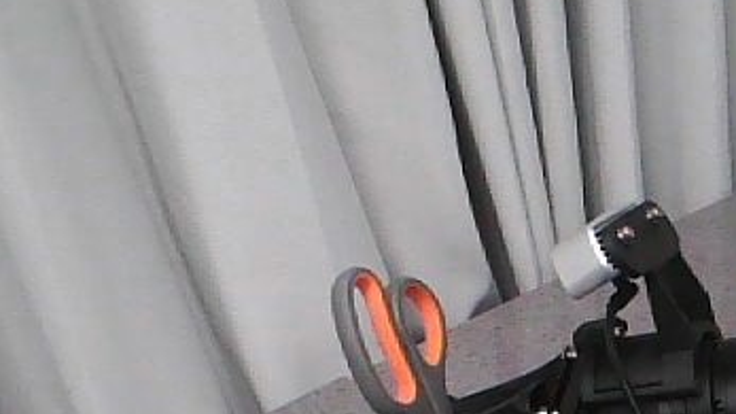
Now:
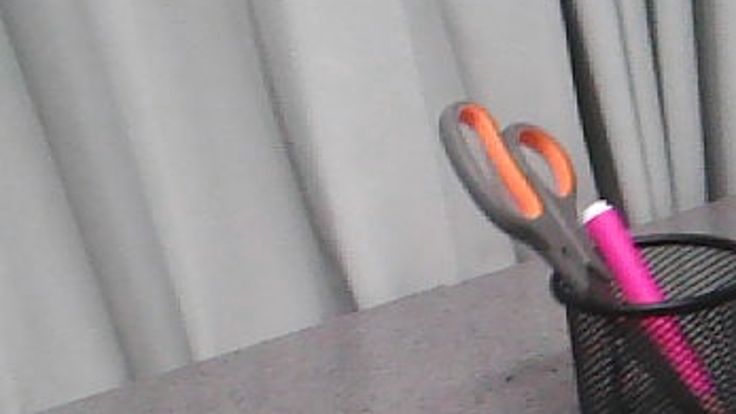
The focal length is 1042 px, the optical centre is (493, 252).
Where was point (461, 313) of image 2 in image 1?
out of view
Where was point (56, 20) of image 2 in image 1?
out of view
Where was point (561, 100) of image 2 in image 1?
[446, 181]
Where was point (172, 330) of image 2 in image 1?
out of view
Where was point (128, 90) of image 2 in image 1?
[18, 250]
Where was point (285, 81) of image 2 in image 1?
[175, 208]
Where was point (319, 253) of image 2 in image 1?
[220, 363]
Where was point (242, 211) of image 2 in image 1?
[142, 342]
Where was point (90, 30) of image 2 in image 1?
out of view
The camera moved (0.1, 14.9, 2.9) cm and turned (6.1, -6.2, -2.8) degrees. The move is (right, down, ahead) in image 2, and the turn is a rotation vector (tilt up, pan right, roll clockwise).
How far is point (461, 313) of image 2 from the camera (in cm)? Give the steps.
In image 1: out of view, so can't triangulate
Depth by eye ≈ 68.2 cm
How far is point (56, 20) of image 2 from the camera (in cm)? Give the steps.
In image 1: out of view, so can't triangulate
Depth by eye ≈ 60.9 cm
